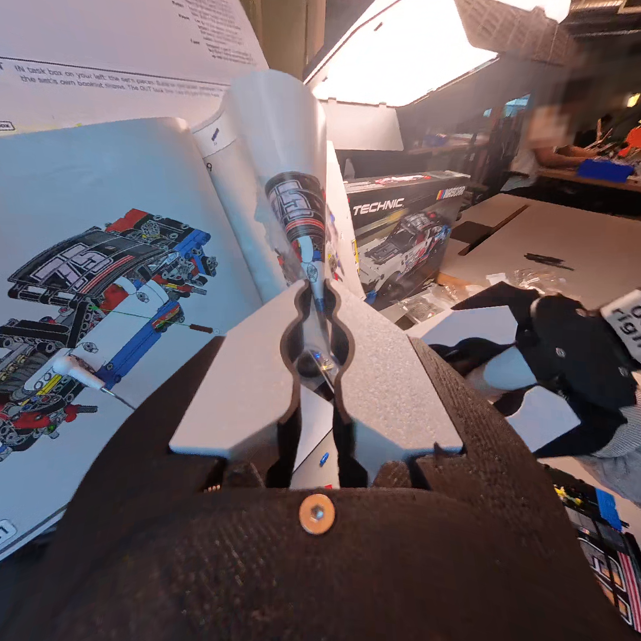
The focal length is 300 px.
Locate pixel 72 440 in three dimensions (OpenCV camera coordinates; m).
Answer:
(-0.142, 0.068, 0.173)

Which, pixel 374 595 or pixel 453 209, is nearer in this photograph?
pixel 374 595

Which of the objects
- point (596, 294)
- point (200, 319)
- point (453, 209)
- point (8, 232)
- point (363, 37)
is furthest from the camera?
point (596, 294)

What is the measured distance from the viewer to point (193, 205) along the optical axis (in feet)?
0.658

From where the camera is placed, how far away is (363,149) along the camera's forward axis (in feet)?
1.674

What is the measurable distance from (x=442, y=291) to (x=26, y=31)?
0.644 m

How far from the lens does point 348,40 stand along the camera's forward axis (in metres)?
0.318

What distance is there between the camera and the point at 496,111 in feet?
1.493

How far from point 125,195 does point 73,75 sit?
0.079 m

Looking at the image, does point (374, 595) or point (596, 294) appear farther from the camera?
point (596, 294)

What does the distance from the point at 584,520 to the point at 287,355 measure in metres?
0.366

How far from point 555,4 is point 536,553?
488mm

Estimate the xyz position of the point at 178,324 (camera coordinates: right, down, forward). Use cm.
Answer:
(-10.1, 0.2, 21.0)

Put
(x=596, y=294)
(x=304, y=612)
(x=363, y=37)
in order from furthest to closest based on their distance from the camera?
1. (x=596, y=294)
2. (x=363, y=37)
3. (x=304, y=612)

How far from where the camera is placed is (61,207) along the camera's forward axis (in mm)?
160

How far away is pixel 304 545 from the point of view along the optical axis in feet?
0.157

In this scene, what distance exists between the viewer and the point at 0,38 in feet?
0.498

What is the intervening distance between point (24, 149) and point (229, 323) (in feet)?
0.478

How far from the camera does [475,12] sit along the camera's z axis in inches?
9.72

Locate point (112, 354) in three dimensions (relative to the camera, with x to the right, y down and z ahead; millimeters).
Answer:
(-129, 20, 184)

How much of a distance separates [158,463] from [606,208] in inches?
127.09

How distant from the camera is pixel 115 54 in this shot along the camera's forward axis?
0.633 ft
